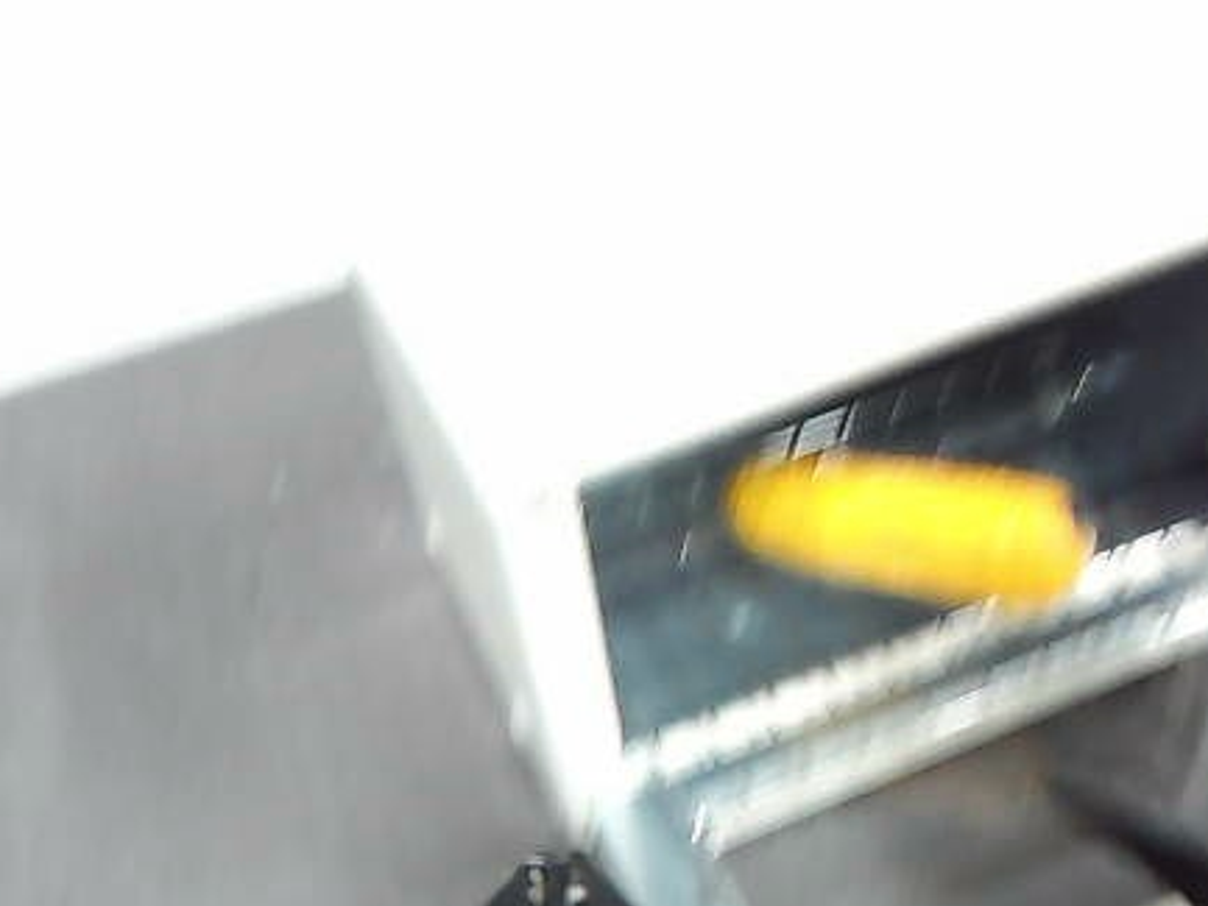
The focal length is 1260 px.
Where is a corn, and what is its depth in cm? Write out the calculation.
Pixel: (913, 528)
Edge pixels: (725, 508), (1091, 548)
Span in the image = √((1091 − 725)² + (548 − 508)²) = 368 px
Actual span ≈ 13.1 cm
Depth = focal length × actual span ÷ span in the image = 1260 × 13.1 ÷ 368 = 44.9 cm
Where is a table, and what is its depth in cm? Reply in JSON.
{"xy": [9, 754], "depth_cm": 60.9}
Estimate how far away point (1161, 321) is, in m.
0.500
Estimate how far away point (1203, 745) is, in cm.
50.5
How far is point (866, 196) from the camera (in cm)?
42.9
